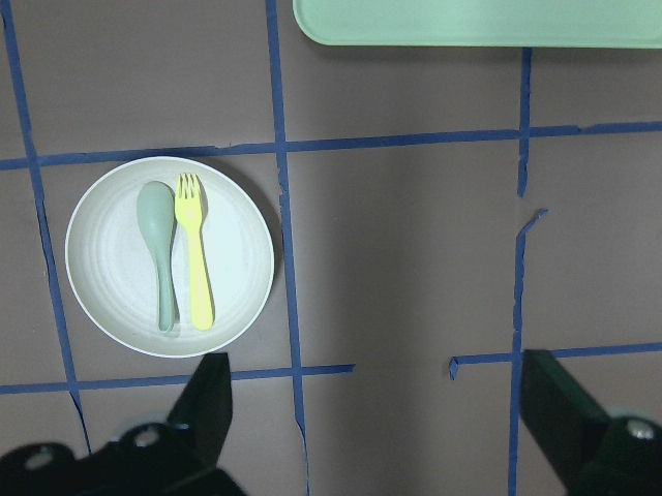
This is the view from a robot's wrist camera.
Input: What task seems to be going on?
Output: Moving tableware
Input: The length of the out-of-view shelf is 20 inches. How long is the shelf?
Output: The shelf is 20 inches long.
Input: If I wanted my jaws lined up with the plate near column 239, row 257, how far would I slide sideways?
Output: left by 11.9 cm
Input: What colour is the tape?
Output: Blue
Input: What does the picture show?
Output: A robot gripper is above a grey surface marked with blue tape, where a white plate holds a green spoon and a yellow fork, with part of a pale green object at the top edge.
